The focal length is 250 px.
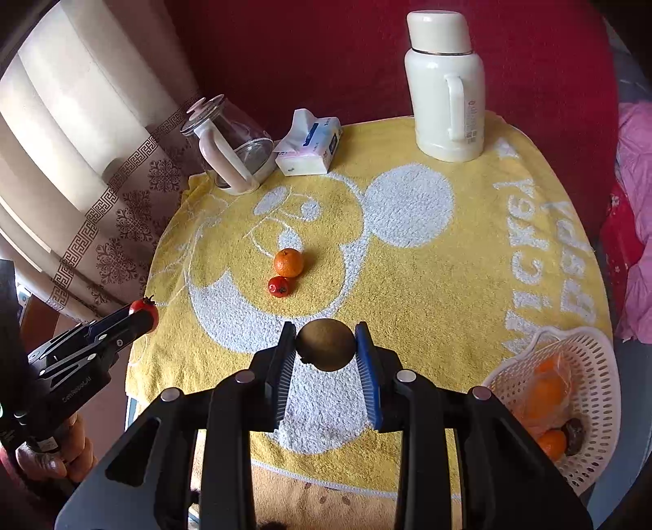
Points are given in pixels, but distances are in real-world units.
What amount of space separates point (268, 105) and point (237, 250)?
74.9 cm

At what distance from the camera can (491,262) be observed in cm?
25.2

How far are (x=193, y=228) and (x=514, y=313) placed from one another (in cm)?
57.7

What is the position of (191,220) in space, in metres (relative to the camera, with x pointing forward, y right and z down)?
(0.507, -0.298, -0.106)

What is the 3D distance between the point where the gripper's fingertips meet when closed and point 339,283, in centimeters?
18.5

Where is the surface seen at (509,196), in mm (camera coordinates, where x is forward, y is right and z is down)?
(279, 271, -104)

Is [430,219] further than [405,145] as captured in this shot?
No

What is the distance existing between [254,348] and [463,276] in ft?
0.904

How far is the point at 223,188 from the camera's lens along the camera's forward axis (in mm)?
469

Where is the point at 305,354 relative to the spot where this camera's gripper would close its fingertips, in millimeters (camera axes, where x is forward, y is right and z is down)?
(-16, -9, 5)

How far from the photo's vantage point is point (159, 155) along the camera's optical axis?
638 millimetres

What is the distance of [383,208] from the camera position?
33.8cm

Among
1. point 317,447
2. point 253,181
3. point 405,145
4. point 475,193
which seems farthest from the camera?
point 253,181

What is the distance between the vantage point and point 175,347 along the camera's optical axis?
13.95 inches

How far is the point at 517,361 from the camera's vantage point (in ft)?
0.467

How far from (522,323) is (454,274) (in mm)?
103

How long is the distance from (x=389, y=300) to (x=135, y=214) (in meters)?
0.722

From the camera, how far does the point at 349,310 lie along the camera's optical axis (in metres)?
0.291

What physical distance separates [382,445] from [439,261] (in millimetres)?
217

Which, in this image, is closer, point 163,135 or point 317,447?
point 317,447

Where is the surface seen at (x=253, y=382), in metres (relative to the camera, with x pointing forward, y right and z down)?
(0.075, -0.023, 0.038)

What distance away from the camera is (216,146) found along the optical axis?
13.28 inches

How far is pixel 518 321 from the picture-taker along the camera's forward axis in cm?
21.0

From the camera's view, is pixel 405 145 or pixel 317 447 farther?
pixel 405 145

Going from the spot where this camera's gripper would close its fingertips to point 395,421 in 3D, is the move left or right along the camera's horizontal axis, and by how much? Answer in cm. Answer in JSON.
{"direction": "right", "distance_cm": 2.2}

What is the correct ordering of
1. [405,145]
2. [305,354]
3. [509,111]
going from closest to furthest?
[305,354], [405,145], [509,111]

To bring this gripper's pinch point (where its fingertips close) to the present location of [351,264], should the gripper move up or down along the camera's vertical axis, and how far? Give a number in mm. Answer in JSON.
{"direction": "up", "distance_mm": 41}
